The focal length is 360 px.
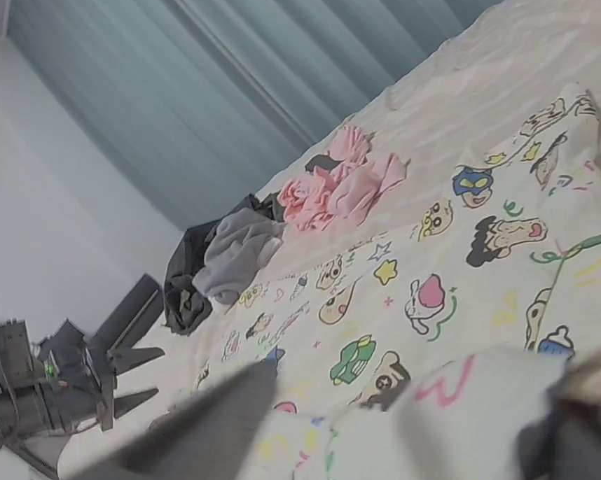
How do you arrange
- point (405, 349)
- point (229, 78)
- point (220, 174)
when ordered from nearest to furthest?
point (405, 349), point (229, 78), point (220, 174)

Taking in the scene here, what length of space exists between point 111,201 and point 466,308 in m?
3.053

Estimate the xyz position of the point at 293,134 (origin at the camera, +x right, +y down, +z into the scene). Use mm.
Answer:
(-49, -560, 1912)

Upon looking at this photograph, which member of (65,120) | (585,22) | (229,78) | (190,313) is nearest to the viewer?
(585,22)

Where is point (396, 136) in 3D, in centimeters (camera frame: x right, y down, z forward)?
(17.7, -19.3, 64.3)

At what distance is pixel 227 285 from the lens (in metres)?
0.701

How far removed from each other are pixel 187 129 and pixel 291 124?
0.756 m

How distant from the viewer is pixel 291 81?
1700 mm

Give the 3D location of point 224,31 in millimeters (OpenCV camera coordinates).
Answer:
(-422, -1027, 1654)

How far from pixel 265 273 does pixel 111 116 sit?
2368 mm

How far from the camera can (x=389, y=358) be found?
0.241 meters

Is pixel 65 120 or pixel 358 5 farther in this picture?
pixel 65 120

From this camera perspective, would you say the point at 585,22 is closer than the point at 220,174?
Yes

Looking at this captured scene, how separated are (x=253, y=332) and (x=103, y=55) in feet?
7.843

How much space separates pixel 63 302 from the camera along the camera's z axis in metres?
2.557

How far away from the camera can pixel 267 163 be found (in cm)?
212.6

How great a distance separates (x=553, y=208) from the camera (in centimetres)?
16.9

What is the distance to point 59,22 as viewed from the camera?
205.4 centimetres

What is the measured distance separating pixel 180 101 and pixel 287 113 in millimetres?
727

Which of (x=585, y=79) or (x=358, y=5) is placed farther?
(x=358, y=5)

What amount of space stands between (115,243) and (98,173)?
0.567 meters

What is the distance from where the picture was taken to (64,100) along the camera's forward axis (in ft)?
8.448

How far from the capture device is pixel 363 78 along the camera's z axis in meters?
1.538
